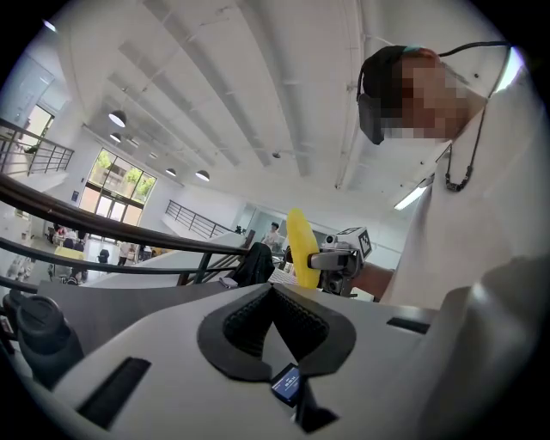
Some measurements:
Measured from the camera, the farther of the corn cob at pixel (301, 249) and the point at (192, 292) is the point at (192, 292).
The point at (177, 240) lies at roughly 634 mm from the camera.
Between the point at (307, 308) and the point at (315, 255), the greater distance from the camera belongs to the point at (315, 255).
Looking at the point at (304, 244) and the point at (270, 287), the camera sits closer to the point at (270, 287).
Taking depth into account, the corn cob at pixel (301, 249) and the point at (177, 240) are 733 mm apart.
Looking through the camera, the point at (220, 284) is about 895 mm away.
